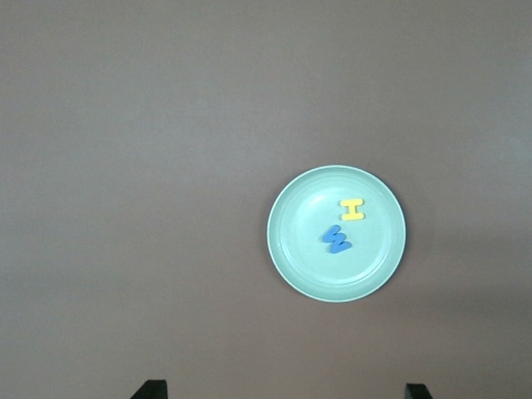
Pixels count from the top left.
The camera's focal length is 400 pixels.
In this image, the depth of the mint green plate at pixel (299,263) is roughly 0.609 m.
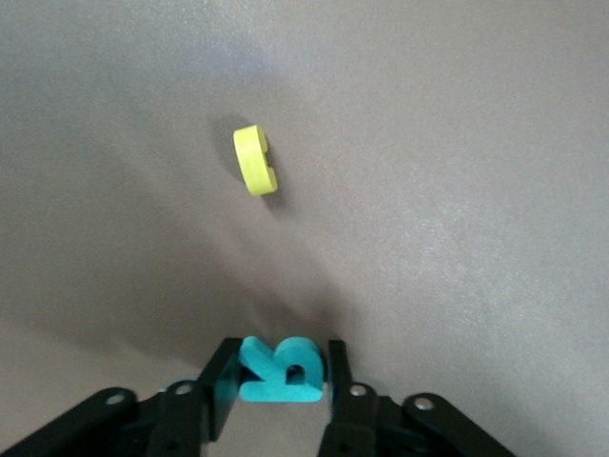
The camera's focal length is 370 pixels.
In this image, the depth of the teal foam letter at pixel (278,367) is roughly 0.142 m.
